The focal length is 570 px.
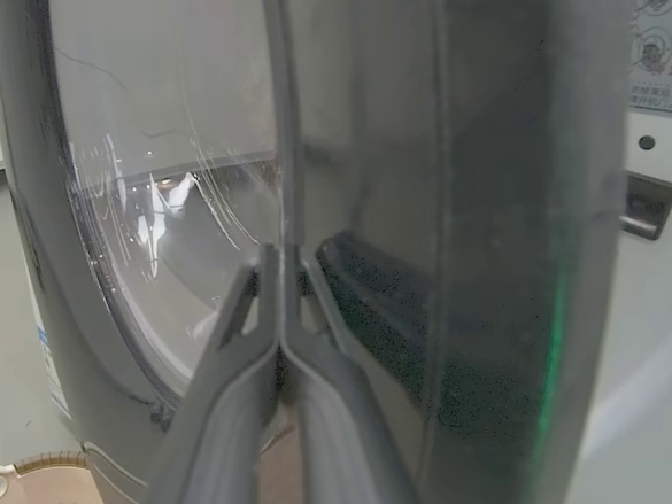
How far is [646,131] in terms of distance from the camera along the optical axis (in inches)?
7.55

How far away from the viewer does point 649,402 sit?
0.214m

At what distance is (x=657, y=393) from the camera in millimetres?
211

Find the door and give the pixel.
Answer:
[512, 141]

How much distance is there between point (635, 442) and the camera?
22.3 cm

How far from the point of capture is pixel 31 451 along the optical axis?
1.984 ft
